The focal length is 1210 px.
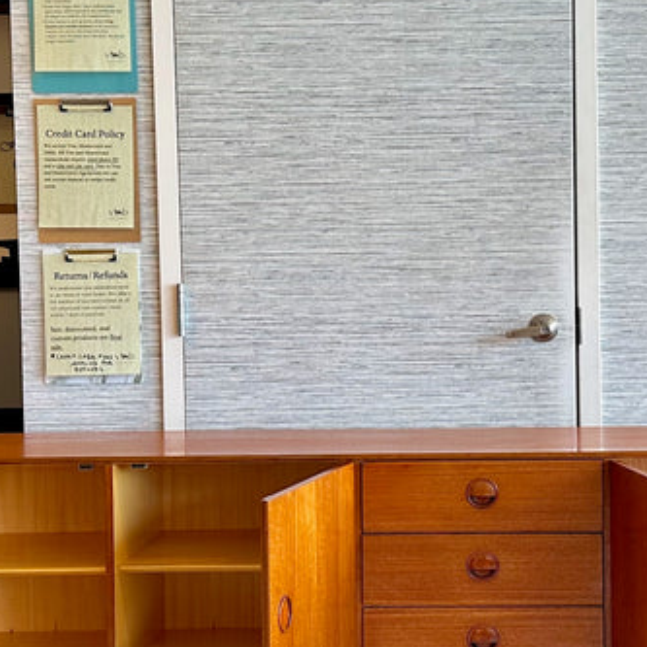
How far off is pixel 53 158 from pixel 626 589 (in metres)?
1.76

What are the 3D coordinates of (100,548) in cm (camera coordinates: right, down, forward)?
(-52, 53, 294)

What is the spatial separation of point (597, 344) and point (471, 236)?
1.37 ft

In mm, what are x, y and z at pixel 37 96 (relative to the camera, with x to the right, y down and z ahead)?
(-710, -573, 3160)

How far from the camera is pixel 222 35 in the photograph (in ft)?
10.1

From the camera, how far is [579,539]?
2.57 metres

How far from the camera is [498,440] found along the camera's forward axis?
2769 millimetres

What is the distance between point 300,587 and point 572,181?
4.09 ft

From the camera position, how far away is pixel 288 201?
3073 mm

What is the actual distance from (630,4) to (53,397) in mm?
1762

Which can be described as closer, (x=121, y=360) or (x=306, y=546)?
(x=306, y=546)

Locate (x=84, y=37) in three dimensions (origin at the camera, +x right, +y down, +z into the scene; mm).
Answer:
(-587, -712, 3111)

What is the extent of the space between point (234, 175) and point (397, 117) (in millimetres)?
435

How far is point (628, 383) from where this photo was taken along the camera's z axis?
2.99m

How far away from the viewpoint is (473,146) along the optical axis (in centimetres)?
301

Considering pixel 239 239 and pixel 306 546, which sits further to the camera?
pixel 239 239

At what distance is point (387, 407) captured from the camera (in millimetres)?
3060

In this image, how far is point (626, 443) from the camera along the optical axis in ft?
8.65

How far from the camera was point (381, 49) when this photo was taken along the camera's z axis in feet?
9.93

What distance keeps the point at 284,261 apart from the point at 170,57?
582 mm
